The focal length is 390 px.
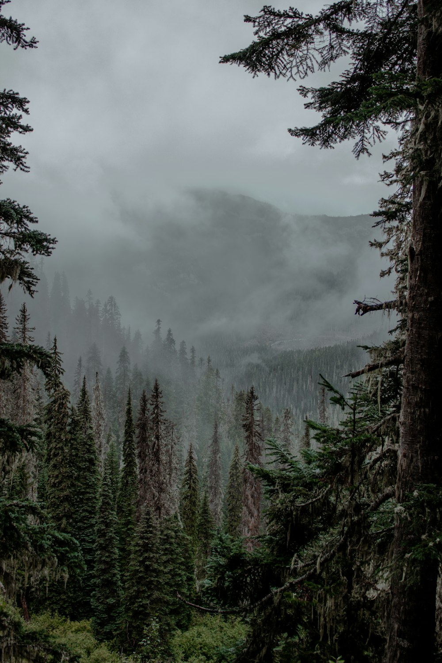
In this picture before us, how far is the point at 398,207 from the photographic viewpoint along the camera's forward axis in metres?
6.16

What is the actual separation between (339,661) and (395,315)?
471cm

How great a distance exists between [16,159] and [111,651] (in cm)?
2712

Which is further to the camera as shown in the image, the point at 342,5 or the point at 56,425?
the point at 56,425

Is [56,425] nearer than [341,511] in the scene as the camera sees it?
No

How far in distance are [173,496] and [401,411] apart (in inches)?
1526

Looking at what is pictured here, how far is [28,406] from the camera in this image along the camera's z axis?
27109 millimetres

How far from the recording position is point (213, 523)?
134ft

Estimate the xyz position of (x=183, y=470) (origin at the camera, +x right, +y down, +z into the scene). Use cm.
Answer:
(-667, 2447, 6800)

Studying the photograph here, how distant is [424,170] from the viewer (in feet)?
12.4

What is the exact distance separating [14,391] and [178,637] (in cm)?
1974

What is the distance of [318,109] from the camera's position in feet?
20.4

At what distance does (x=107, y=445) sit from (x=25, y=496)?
41587 millimetres

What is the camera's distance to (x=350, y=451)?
445 centimetres

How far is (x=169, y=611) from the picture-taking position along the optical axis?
2580 cm

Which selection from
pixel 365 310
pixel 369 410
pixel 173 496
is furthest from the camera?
pixel 173 496

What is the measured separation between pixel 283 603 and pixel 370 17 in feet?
25.3

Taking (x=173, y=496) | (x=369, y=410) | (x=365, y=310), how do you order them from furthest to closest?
(x=173, y=496)
(x=369, y=410)
(x=365, y=310)

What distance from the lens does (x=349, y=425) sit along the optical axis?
489 centimetres

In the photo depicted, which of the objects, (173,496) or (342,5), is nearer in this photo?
(342,5)

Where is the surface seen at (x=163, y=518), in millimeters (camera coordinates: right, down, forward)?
(-4426, 14362, 29547)

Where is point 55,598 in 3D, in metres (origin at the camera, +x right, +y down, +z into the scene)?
(-11.41, 18.43, 26.61)

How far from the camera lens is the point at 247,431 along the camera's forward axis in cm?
2852
